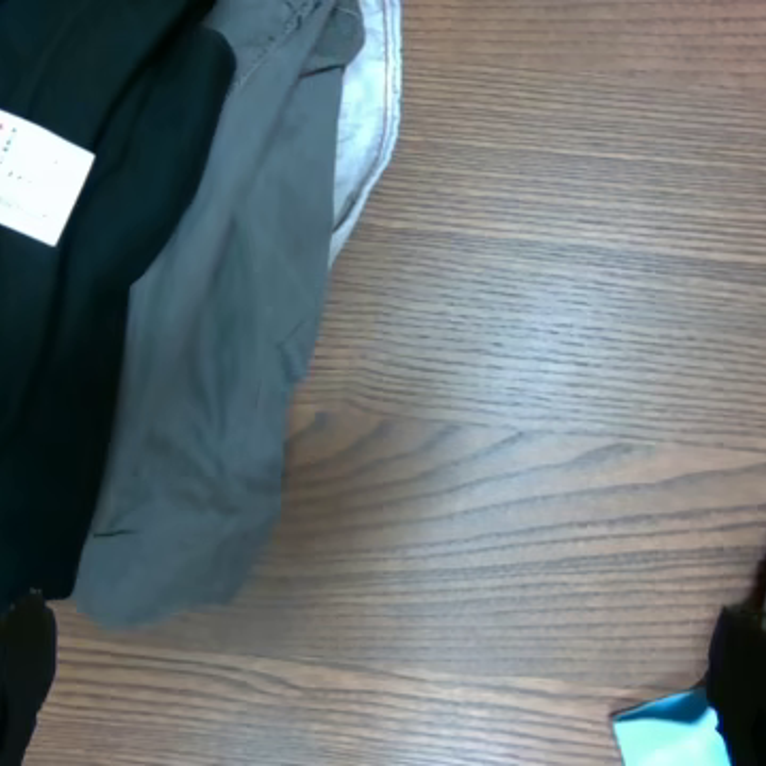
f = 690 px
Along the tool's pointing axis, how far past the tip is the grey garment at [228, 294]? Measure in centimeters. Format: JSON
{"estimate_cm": 15.8}

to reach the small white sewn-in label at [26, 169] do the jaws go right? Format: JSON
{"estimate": false}

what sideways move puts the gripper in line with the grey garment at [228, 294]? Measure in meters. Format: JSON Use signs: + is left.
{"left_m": 0.054}

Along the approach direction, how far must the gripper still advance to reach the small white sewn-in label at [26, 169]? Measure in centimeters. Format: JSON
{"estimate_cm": 10.9}

